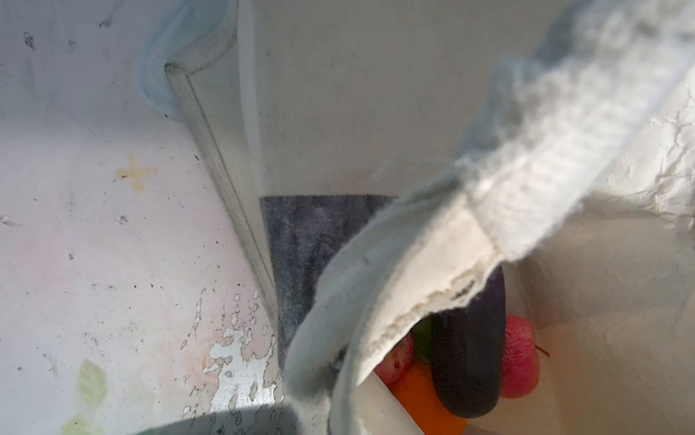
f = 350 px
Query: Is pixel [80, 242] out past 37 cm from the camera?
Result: No
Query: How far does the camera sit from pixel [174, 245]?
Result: 25 cm
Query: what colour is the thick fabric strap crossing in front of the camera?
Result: off-white
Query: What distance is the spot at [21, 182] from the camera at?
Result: 23 cm
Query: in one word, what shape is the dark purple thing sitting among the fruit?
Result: oblong
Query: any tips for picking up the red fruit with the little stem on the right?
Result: grip it gently around the sides and don't pull on the stem.
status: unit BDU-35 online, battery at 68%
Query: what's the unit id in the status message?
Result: BDU-35
